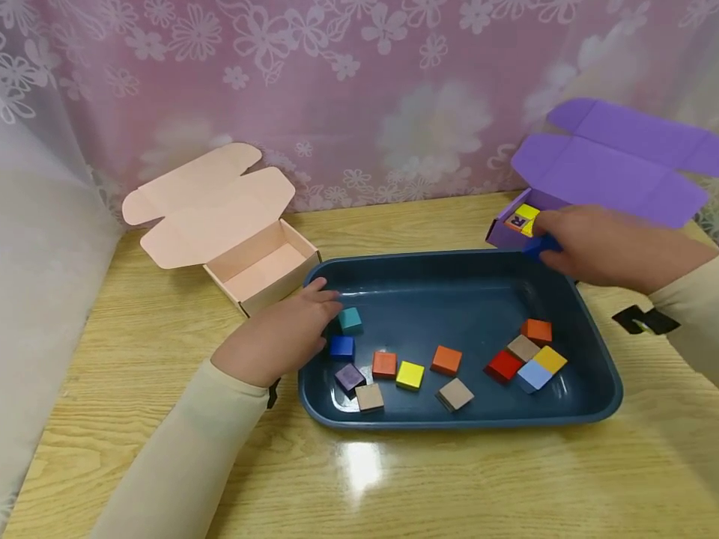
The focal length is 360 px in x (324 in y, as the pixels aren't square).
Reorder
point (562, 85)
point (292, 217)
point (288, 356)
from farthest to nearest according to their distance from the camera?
point (292, 217) > point (562, 85) > point (288, 356)

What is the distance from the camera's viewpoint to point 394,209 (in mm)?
672

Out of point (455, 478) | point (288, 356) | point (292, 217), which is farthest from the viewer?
point (292, 217)

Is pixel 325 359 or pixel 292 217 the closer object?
pixel 325 359

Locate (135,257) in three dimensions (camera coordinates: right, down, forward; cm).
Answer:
(-39.4, -2.3, 61.0)

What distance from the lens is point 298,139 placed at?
55.4 centimetres

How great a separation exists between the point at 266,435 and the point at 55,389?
11.82 inches

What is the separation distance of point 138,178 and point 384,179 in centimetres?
40.7

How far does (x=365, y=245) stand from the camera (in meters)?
0.617

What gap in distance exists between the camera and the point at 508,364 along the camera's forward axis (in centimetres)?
44.9

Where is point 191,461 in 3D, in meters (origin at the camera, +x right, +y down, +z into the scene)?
(-0.147, 0.187, 0.307)

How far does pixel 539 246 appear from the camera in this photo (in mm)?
440

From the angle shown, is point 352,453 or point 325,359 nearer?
point 352,453

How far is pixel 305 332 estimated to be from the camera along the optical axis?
36.7cm

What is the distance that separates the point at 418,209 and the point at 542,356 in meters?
0.344

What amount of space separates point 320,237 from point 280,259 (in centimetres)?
8.5

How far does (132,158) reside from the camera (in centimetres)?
52.9

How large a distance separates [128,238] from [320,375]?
1.527ft

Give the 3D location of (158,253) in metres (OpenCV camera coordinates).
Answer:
(-0.288, -0.026, 0.500)

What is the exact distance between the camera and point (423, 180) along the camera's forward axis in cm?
63.6

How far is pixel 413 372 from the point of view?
44.0 cm

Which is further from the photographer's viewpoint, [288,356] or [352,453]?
[352,453]

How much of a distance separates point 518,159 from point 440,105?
169 mm
